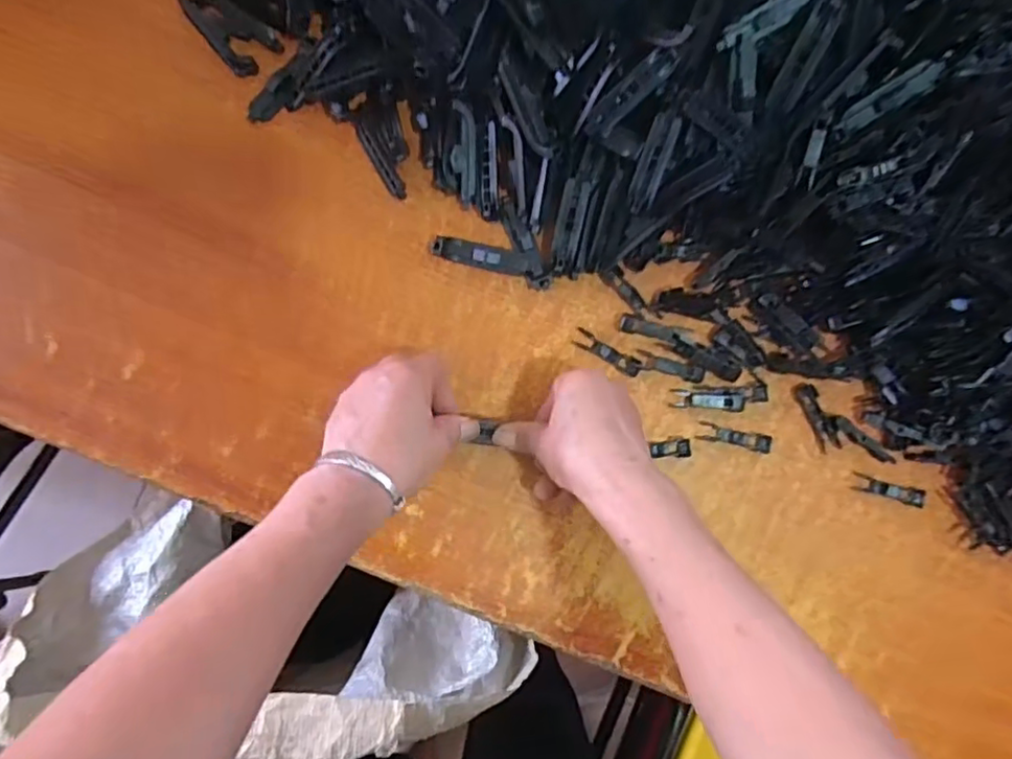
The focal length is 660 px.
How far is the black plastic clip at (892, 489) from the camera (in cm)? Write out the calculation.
Edge pixels: (853, 475), (926, 495)
True span: about 5.8 cm
Apparent span = sqrt((926 - 853)^2 + (495 - 475)^2) = 76 px
Depth = focal length * true span / apparent span = 660 * 5.8 / 76 = 50.4 cm
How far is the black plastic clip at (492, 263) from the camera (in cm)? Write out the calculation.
Edge pixels: (432, 242), (550, 277)
True span: about 9.3 cm
Apparent span = sqrt((550 - 432)^2 + (277 - 242)^2) = 123 px
Depth = focal length * true span / apparent span = 660 * 9.3 / 123 = 49.9 cm
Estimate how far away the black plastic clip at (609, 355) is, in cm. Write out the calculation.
Edge pixels: (578, 331), (643, 369)
True span: about 5.7 cm
Apparent span = sqrt((643 - 578)^2 + (369 - 331)^2) = 75 px
Depth = focal length * true span / apparent span = 660 * 5.7 / 75 = 50.2 cm
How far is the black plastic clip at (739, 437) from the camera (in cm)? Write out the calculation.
Edge pixels: (699, 424), (772, 440)
True span: about 5.7 cm
Apparent span = sqrt((772 - 699)^2 + (440 - 424)^2) = 75 px
Depth = focal length * true span / apparent span = 660 * 5.7 / 75 = 50.2 cm
